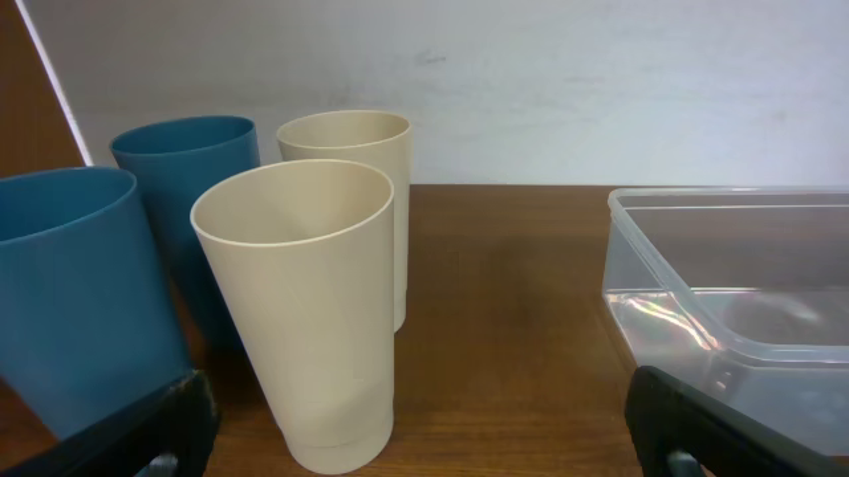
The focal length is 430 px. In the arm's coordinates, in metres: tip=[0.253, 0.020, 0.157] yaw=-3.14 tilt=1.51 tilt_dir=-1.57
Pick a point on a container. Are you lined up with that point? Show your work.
Container: pixel (726, 293)
Where the gripper would land if lowered straight down: below the image
Gap right in the image ≈ 0.275 m
Gap up in the image ≈ 0.254 m
Image right, in the arm's axes = (cos(yaw), sin(yaw)) = (cos(-3.14), sin(-3.14)) = (-1.000, -0.002)
Image up, in the arm's axes = (-sin(yaw), cos(yaw)) = (0.002, -1.000)
Move = gap right × image right + gap up × image up = 0.275 × (-1.000, -0.002) + 0.254 × (0.002, -1.000) = (-0.274, -0.255) m
Goal = tip + move = (0.253, 0.020) + (-0.274, -0.255) = (-0.021, -0.235) m
Length of the move = √((-0.274)² + (-0.255)²) = 0.374 m
Lined up (within 0.02 m)? 0.374 ≥ 0.02, so no
